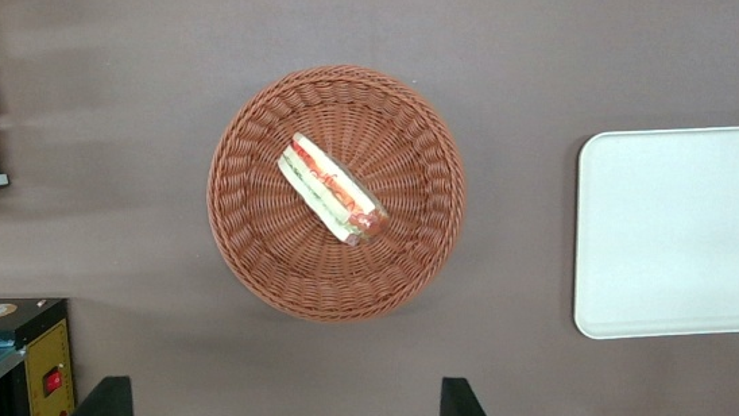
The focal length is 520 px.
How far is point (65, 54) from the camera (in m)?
0.589
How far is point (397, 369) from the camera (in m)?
0.657
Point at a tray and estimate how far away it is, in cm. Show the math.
Pixel: (666, 237)
Opposite edges: (666, 130), (666, 334)
Size in pixels = 334 − 130 = 204 px
Physical size ≈ 25.2 cm
Distance from the camera = focal length × physical size ÷ size in pixels = 520 × 25.2 ÷ 204 = 64.2 cm
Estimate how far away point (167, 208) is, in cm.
62.2
